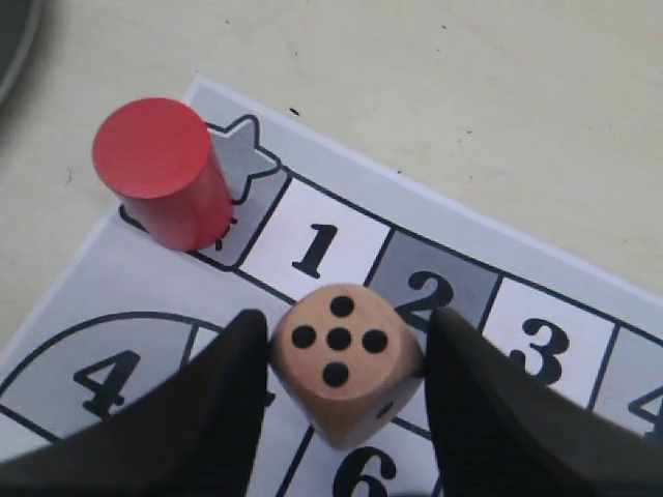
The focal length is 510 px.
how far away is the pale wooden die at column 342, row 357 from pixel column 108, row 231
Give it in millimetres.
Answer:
131 mm
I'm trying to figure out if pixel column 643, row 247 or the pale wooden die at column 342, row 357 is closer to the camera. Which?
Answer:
the pale wooden die at column 342, row 357
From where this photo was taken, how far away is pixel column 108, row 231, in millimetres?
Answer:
199 mm
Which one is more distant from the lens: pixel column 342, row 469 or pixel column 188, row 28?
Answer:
pixel column 188, row 28
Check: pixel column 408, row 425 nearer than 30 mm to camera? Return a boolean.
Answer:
false
